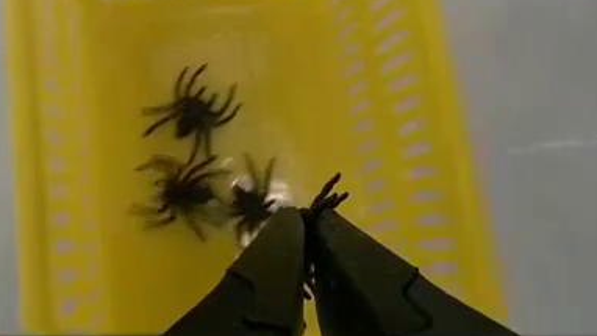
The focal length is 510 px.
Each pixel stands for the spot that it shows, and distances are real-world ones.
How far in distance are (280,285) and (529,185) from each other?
168mm

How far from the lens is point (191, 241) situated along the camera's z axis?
0.167 meters

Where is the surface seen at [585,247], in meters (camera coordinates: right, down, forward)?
(0.114, 0.032, 0.212)

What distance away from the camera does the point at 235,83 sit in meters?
0.180

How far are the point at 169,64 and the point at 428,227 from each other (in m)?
0.102

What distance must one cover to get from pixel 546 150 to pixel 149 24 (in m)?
0.166

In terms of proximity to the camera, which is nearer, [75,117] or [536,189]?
[75,117]

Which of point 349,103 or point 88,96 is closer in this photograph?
point 88,96

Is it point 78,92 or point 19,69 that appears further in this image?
point 78,92

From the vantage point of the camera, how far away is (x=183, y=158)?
0.171 metres

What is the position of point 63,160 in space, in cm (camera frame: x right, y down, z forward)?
(-6.2, -0.2, 13.0)

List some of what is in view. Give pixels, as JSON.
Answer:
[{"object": "black spider", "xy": [324, 196]}]

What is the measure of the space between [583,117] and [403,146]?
0.360 ft

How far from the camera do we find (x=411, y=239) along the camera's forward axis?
160mm

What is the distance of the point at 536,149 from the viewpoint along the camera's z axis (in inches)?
8.42

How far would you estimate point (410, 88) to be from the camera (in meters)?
0.153

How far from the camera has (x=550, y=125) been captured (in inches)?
8.57

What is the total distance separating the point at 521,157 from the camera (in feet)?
0.694
